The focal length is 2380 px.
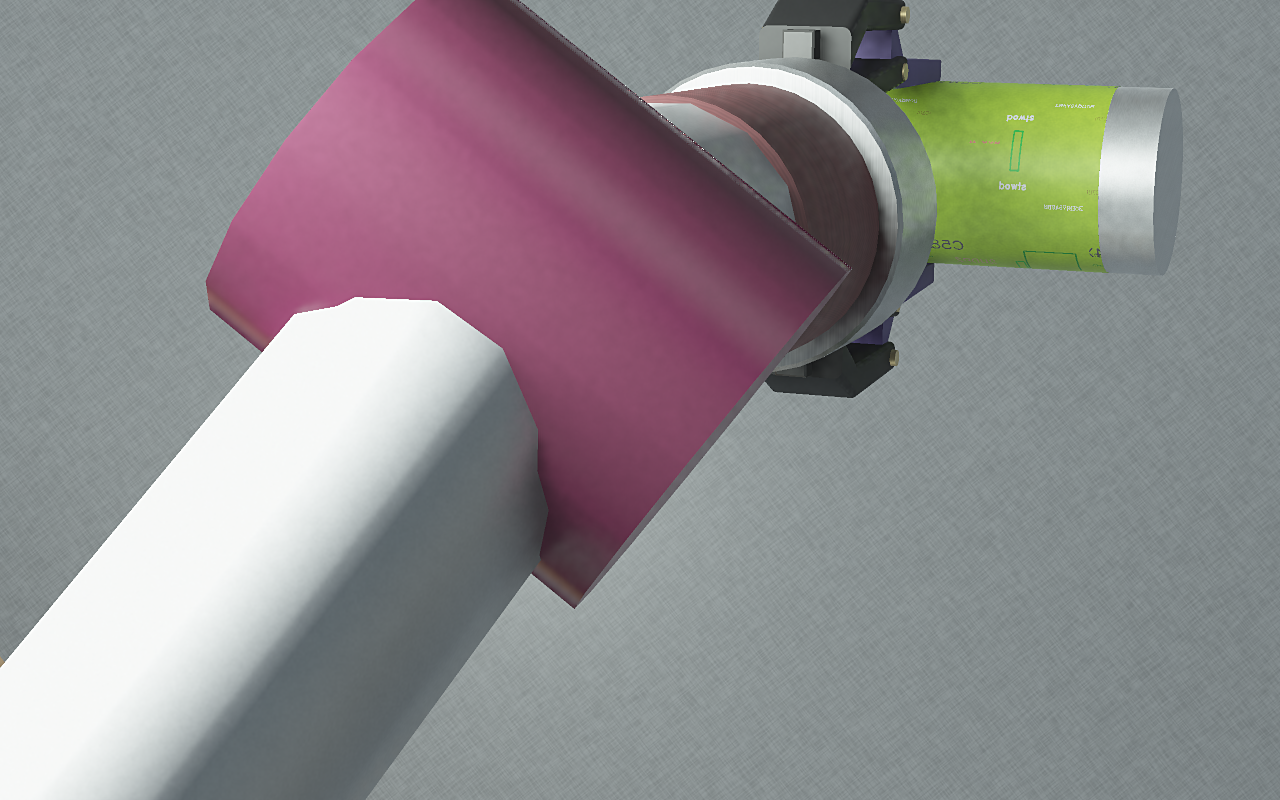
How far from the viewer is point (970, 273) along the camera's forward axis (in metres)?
1.646

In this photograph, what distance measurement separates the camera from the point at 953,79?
5.436 ft

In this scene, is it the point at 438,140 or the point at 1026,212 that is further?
the point at 1026,212

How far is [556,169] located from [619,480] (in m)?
0.055

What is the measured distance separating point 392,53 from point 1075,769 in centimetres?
129.2

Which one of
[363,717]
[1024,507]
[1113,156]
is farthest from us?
[1024,507]

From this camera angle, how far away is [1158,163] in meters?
0.651

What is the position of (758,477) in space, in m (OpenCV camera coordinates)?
(0.081, 0.053, 1.634)

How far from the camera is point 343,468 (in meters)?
0.393

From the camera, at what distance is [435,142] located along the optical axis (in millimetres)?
406

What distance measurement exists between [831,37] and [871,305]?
77mm

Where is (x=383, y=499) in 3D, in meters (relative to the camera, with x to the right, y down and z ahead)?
(-0.042, 0.016, 0.392)

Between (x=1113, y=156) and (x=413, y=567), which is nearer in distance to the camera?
(x=413, y=567)

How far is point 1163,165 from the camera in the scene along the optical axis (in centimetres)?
65.9

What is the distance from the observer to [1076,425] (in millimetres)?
1637

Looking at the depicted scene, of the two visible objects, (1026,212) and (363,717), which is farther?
(1026,212)

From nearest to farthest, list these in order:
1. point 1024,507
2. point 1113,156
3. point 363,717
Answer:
point 363,717
point 1113,156
point 1024,507

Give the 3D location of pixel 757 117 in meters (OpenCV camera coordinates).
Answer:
(0.025, -0.061, 0.510)

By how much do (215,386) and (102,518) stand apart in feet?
0.389

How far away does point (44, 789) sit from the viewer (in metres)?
0.365

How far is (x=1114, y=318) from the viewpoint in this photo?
64.68 inches

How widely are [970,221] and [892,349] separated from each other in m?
0.046

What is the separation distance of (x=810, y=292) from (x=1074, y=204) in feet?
0.847
